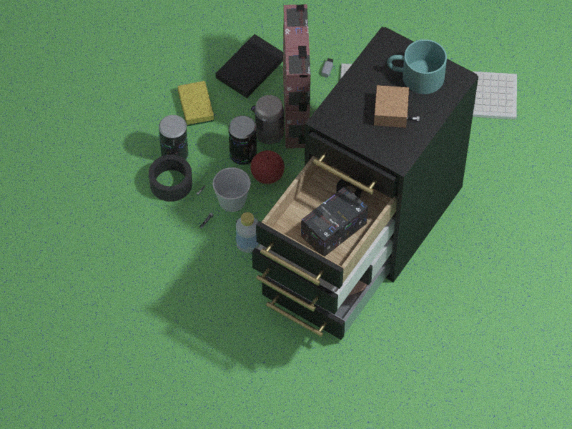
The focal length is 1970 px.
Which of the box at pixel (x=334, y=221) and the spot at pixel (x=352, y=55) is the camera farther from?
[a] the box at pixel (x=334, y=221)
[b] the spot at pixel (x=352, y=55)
b
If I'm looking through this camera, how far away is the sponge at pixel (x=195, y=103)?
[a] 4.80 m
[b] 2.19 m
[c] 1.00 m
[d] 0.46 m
a
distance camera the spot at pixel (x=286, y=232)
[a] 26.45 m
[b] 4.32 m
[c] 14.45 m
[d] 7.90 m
b
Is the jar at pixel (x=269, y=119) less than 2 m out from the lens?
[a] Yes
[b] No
b
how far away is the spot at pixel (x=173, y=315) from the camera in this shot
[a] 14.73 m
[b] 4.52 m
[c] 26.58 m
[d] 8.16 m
b
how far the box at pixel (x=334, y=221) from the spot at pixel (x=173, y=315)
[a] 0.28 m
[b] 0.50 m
b
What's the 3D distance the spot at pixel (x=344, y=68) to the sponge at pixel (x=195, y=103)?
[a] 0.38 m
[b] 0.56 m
a
